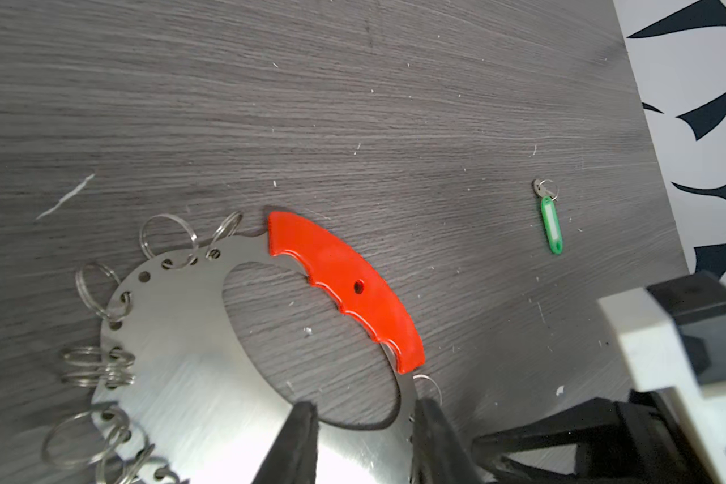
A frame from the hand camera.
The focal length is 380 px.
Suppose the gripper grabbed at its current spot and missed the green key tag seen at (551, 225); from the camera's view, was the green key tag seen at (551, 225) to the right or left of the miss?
right
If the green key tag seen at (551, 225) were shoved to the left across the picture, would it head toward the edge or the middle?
the middle
